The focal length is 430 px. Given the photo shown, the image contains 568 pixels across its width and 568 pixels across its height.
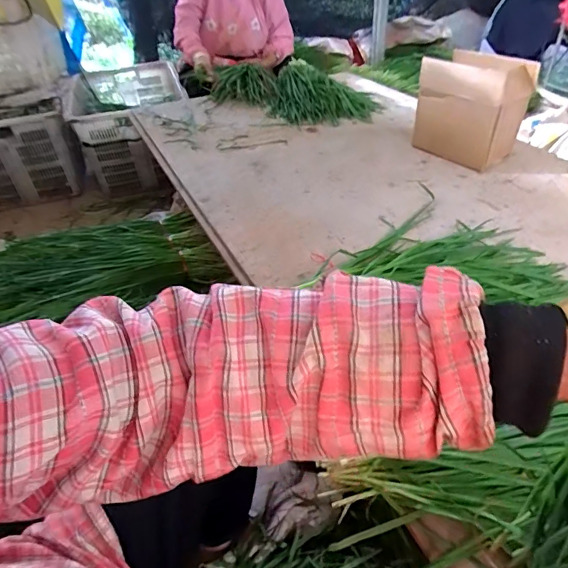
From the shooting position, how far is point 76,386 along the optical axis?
0.719 ft

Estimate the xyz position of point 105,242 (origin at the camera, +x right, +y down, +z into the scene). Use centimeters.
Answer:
(-44.5, -10.3, 108.4)

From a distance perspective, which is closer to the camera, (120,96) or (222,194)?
(222,194)

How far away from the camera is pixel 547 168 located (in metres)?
1.057

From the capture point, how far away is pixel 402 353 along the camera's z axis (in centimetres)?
21.9

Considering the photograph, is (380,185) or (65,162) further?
(65,162)

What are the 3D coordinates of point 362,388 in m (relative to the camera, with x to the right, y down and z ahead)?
(0.041, 0.055, 0.227)

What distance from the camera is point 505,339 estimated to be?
20.4 centimetres

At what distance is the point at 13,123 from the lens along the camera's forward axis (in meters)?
1.561

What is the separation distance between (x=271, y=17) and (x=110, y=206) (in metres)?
1.033

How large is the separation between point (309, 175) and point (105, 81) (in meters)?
1.615

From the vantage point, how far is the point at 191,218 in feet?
4.085

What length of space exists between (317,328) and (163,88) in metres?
2.182

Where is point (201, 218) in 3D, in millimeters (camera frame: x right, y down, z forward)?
(-182, -145, 958)

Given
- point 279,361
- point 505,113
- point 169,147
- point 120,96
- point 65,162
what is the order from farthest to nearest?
1. point 120,96
2. point 65,162
3. point 169,147
4. point 505,113
5. point 279,361

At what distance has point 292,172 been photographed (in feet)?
3.502

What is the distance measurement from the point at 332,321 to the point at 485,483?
35.9 centimetres

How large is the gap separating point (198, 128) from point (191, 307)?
121.6cm

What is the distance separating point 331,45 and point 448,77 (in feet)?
5.373

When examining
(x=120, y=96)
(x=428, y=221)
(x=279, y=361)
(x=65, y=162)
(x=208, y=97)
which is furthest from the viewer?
(x=120, y=96)

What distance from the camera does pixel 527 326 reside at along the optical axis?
205 mm

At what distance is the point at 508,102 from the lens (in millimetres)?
990

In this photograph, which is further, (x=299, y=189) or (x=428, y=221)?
(x=299, y=189)
